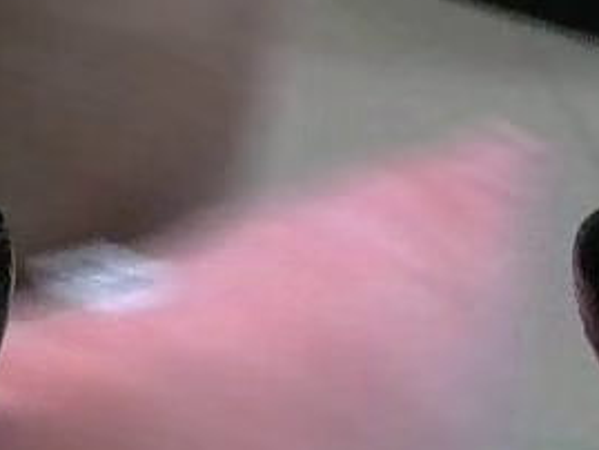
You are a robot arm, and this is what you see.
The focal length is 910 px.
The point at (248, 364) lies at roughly 31 cm from the camera.
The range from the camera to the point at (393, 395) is 35 cm.
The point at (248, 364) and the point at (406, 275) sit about 8 cm from each other.
